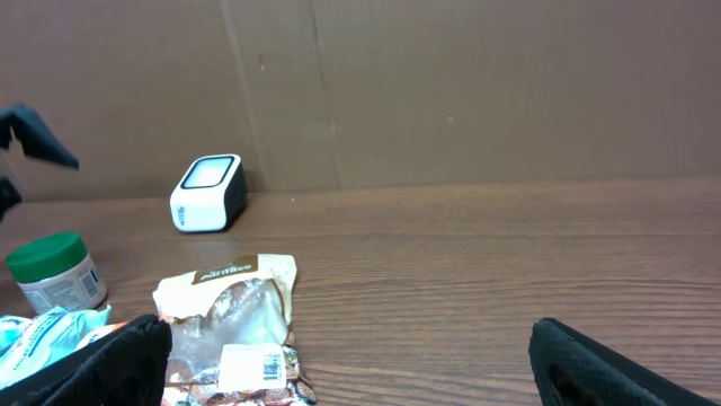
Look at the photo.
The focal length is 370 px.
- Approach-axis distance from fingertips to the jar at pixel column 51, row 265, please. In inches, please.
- 9.6 inches
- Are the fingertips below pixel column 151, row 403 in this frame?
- no
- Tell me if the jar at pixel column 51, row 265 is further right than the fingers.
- no
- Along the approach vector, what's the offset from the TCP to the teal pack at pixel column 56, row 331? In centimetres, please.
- 18.8 centimetres
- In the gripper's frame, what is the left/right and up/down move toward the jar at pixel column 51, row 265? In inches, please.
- 12.8 inches to the left / 5.9 inches down
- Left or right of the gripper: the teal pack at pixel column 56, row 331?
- left
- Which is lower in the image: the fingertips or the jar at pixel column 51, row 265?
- the fingertips
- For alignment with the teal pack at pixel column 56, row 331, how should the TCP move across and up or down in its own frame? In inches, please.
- 11.3 inches to the left / 7.2 inches down
